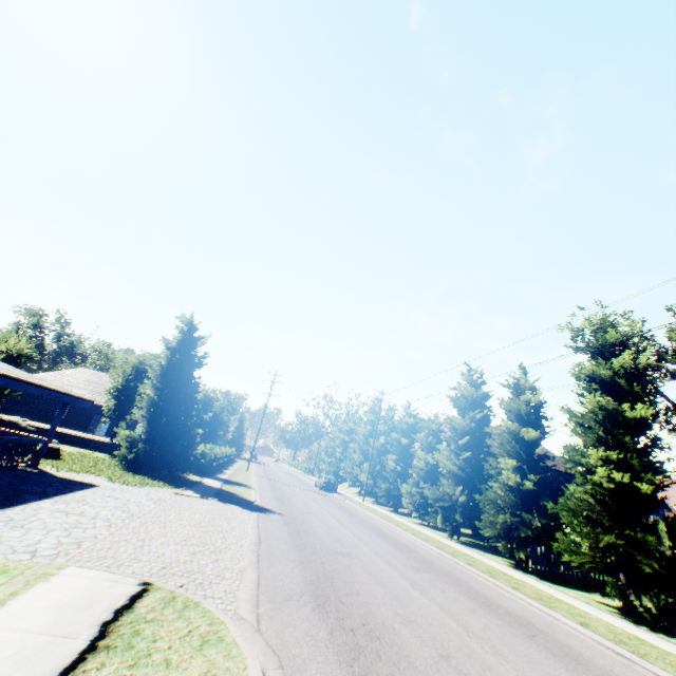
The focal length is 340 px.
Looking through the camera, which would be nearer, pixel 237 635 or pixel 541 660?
pixel 237 635

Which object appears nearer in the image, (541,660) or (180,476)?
(541,660)

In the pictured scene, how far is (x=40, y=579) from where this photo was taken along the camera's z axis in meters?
5.03

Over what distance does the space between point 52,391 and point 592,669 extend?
17.1 m

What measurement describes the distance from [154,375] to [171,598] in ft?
61.4

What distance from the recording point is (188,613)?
5.05 meters

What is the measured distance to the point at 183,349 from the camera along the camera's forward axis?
21.6 meters

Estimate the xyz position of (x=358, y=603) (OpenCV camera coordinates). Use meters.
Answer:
(0.44, 5.69, 7.24)

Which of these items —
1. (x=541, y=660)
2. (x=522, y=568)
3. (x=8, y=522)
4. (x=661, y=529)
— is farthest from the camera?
(x=522, y=568)

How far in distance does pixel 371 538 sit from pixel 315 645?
11419mm

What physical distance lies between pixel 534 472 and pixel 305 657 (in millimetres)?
17270

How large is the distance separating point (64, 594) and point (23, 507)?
5.30 meters

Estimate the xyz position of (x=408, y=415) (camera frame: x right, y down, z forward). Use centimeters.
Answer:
(743, 821, 3575)

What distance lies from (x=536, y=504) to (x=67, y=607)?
20814 mm

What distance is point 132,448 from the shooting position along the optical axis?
19141mm

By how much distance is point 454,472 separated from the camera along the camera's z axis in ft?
75.6

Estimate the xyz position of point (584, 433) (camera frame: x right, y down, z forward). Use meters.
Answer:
(10.49, 4.07, 14.38)

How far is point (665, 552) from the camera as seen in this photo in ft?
37.6

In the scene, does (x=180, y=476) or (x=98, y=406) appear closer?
(x=180, y=476)

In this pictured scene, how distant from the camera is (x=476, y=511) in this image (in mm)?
21094

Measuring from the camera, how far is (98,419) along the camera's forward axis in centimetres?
4138

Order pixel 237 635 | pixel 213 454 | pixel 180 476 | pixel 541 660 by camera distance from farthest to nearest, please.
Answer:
1. pixel 213 454
2. pixel 180 476
3. pixel 541 660
4. pixel 237 635

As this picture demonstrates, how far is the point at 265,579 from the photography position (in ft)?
24.1
